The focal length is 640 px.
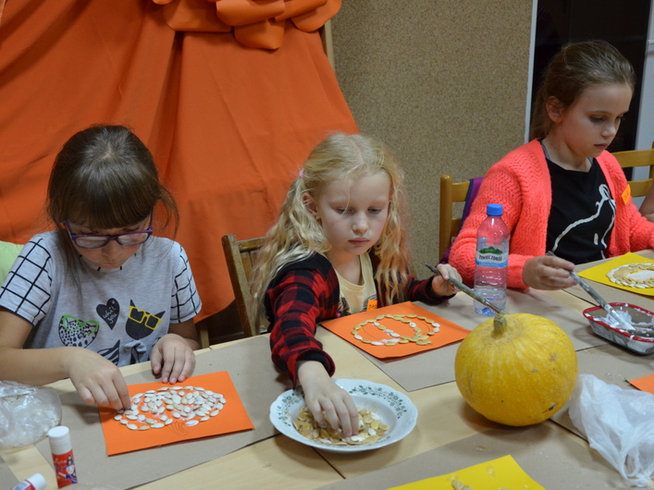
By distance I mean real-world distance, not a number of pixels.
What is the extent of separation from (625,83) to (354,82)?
1.22 metres

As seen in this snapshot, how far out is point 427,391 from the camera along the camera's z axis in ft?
3.40

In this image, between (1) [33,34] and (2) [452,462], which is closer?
(2) [452,462]

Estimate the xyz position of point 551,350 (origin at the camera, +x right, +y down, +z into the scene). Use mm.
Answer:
(318, 150, 899)

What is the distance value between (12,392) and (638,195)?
2.17 m

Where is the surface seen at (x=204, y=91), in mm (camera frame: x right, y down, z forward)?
(-394, -494, 2050)

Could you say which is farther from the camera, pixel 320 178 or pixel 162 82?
pixel 162 82

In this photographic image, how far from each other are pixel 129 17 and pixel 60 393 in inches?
53.3

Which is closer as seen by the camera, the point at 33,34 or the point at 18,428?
the point at 18,428

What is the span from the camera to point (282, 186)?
210 cm

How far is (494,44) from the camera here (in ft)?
9.78

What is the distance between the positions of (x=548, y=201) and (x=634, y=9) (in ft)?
7.48

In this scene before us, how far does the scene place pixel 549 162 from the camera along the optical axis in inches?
72.5

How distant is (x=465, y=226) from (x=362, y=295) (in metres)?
0.40

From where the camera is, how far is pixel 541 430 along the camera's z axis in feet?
3.03

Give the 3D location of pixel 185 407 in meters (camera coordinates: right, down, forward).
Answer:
(-0.22, 0.25, 1.00)

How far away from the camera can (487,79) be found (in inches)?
119

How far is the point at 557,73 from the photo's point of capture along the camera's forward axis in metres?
1.82

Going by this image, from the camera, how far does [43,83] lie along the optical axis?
1.87 m

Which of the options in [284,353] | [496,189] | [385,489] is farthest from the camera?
[496,189]

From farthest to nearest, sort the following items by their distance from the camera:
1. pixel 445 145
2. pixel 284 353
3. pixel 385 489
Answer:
pixel 445 145 > pixel 284 353 > pixel 385 489

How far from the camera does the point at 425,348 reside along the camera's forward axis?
1181 mm

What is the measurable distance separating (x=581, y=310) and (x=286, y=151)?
1127mm
